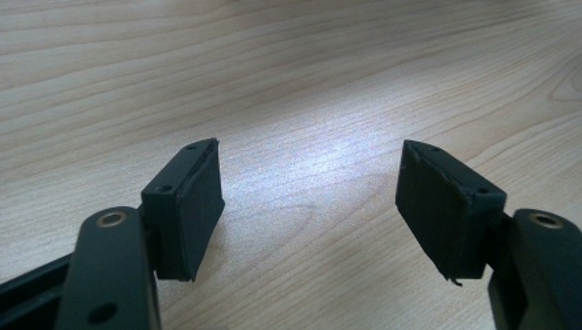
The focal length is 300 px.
* **less depth (pixel (564, 153) vs pixel (170, 147)):** Pixel (170, 147)
* **pixel (118, 260) vs pixel (424, 66) closest:** Pixel (118, 260)
* **closer to camera (pixel (304, 189) vs pixel (309, 96)):** Pixel (304, 189)
* **pixel (564, 153) to pixel (260, 43) dist:** 7.2 inches
* **camera-to-pixel (260, 43) distance:** 6.3 inches
* **Euclidean distance pixel (118, 260) to pixel (304, 189):** 3.2 inches
